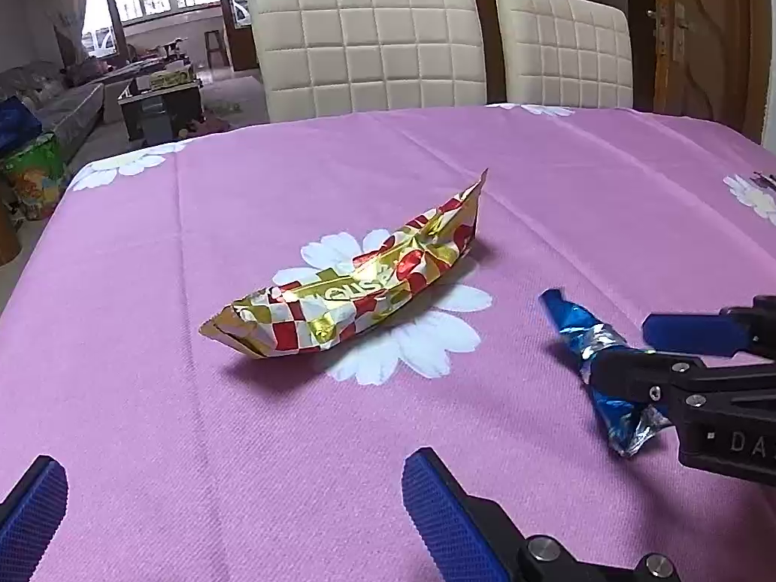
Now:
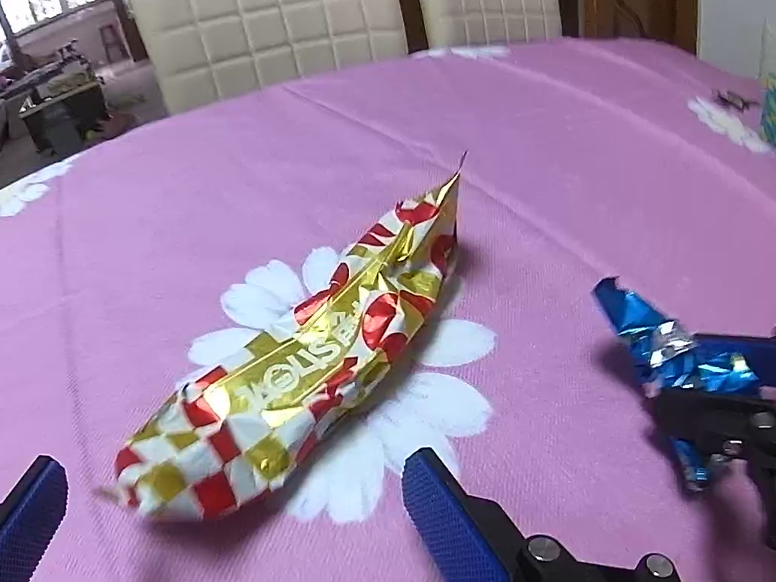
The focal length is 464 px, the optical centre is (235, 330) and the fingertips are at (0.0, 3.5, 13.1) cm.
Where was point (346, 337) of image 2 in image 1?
[385, 280]
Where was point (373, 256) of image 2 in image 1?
[414, 233]
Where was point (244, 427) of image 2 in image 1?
[309, 307]
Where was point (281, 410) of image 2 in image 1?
[336, 302]
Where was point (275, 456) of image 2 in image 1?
[326, 329]
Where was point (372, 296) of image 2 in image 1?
[407, 252]
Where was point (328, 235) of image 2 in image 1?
[385, 222]
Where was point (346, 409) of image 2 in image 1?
[378, 318]
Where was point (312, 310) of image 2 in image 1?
[365, 260]
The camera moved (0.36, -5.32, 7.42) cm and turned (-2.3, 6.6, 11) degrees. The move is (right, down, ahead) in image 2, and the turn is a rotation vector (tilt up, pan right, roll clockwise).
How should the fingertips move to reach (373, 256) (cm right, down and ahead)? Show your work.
Match in image 1: (414, 233)
Lens distortion: too large to triangulate
Estimated depth: about 18.0 cm
Right of the camera: about 5.6 cm
Down from the camera: about -3.0 cm
Offset = (right, down, depth) - fingertips = (5.6, -3.0, 18.0) - (0.0, 3.5, 13.1) = (5.6, -6.5, 4.9) cm
Between the fingers? no
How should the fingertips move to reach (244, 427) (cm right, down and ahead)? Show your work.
Match in image 1: (309, 307)
Lens distortion: small
Without the rotation = (309, 307) rotated by (2.3, -6.6, -11) degrees = (248, 280)
Parallax in y = 280 - 427 = -147 px
Pixels from centre = 280 - 330 = -50 px
Depth = (focal length * move down - pixels from centre * move ahead) / parallax = (464 * (-5.32) - (-50) * 7.42) / (-147) = (-2468.48 - (-371)) / (-147) = -2097.48 / (-147) = 14.3 cm
Right of the camera = (x - centre x) * depth / focal length = (244 - 235) * 14.3 / 464 = 0.3 cm
Down from the camera = (y - centre y) * depth / focal length = (427 - 330) * 14.3 / 464 = 3.0 cm
Offset = (right, down, depth) - fingertips = (0.3, 3.0, 14.3) - (0.0, 3.5, 13.1) = (0.3, -0.5, 1.2) cm
Between the fingers? maybe
